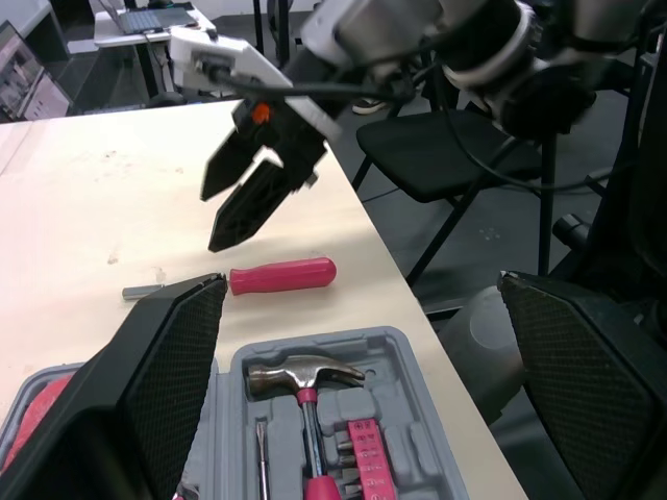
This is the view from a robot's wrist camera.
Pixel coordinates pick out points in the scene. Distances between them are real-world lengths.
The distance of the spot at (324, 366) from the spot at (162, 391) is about 0.204 m.
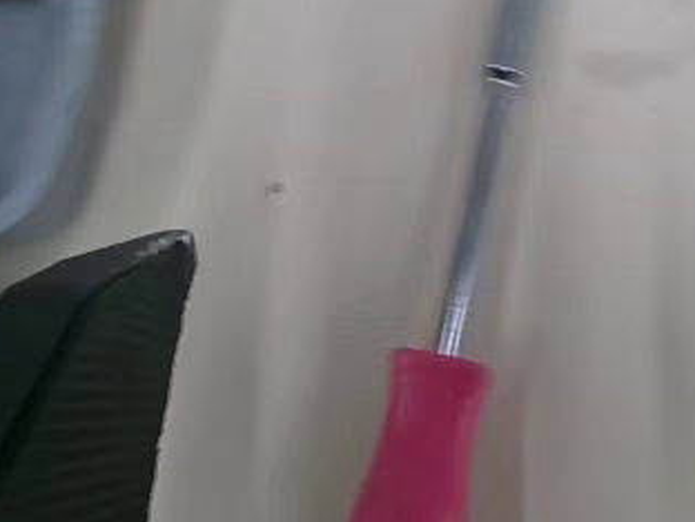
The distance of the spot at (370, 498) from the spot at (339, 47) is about 0.090 m.
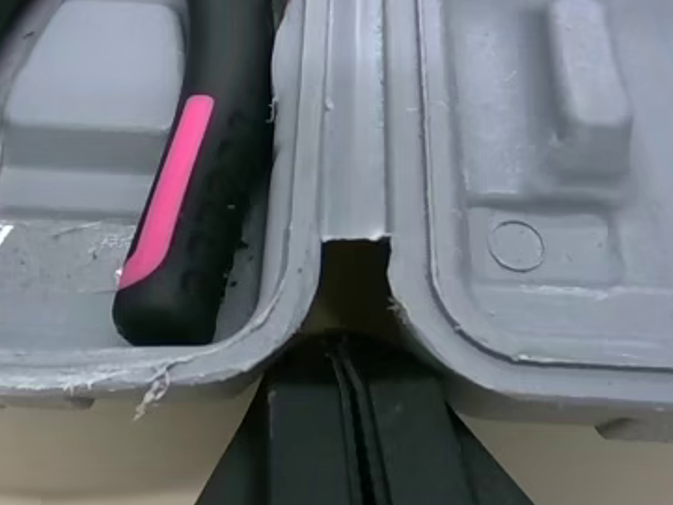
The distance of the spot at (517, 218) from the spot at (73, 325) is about 0.060 m.
